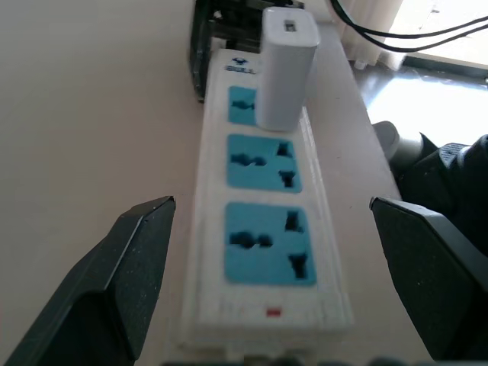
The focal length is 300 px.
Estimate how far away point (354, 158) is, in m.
0.211
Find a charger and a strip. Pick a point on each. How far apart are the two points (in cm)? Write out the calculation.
Charger: pixel (284, 69), depth ≈ 13.4 cm
Strip: pixel (263, 221), depth ≈ 12.2 cm
Offset across the image ≈ 6.7 cm
Depth offset = 13.4 − 12.2 = 1.2 cm
Total distance = √(offset across the image² + depth offset²) = √(6.7² + 1.2²) = 6.8 cm
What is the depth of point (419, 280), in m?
0.076
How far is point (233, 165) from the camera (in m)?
0.139
